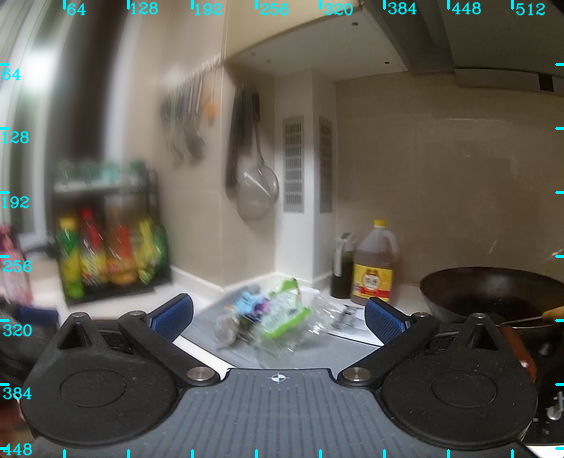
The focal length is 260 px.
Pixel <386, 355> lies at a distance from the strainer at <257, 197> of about 688 mm.
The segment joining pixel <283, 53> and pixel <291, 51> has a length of 27 mm.
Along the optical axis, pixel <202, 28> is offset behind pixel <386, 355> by 614 mm.
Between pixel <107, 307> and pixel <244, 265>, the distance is 450 mm.
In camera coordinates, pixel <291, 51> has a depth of 582 mm.
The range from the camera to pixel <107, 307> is 653 mm.
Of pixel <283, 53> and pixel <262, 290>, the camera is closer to pixel <283, 53>.
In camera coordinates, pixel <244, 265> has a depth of 776 mm.
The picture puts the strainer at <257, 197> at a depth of 731 mm.
